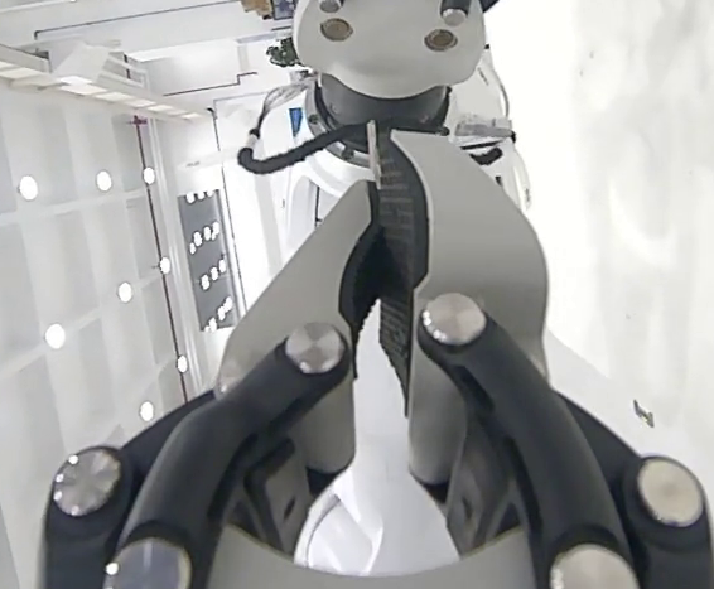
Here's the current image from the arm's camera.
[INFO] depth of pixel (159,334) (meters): 6.552
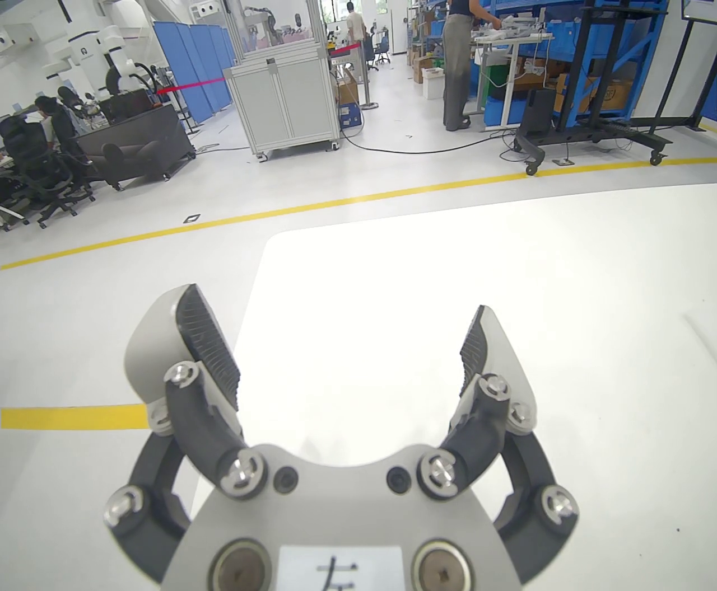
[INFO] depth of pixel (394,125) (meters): 3.283
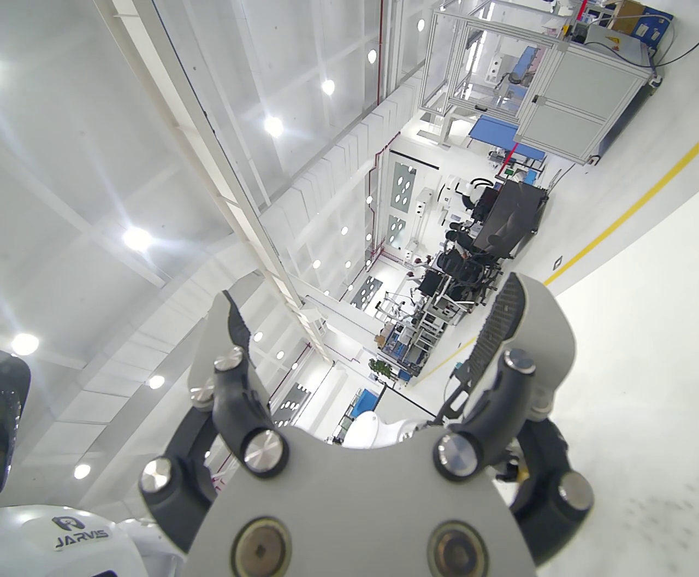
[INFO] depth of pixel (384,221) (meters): 6.622
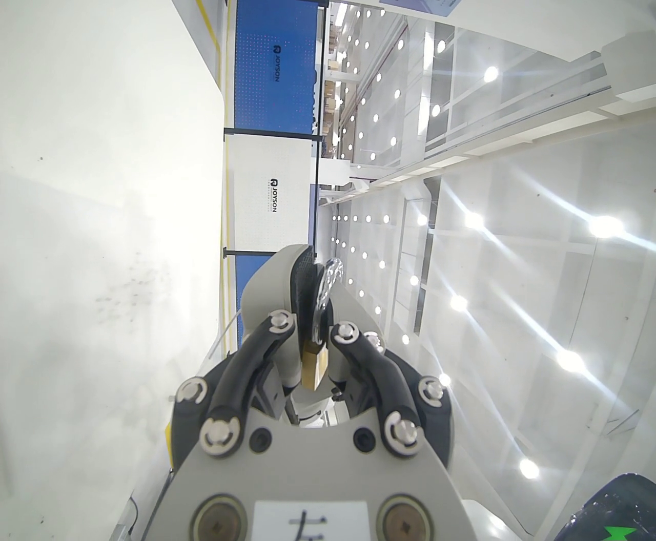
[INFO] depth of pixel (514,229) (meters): 3.473
